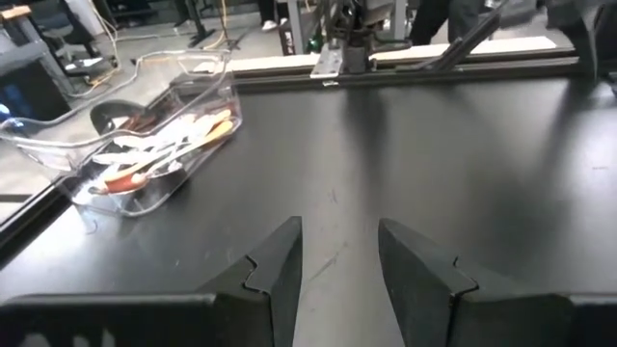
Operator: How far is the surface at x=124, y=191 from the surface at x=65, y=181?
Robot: The distance is about 0.087 m.
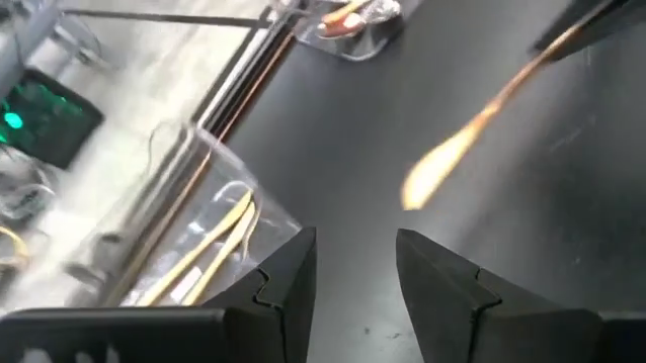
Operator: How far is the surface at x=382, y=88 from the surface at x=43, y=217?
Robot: The distance is about 2.599 m.
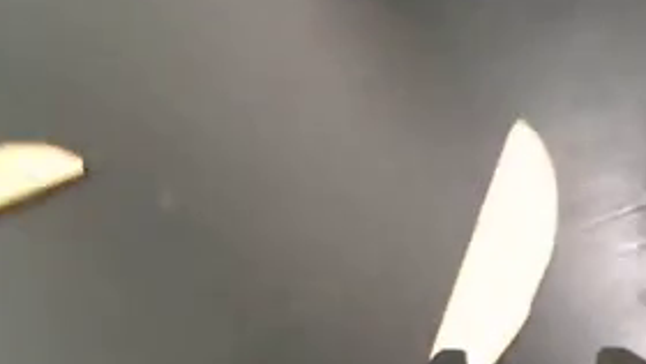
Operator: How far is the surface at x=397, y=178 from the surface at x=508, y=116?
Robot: The distance is about 0.027 m.
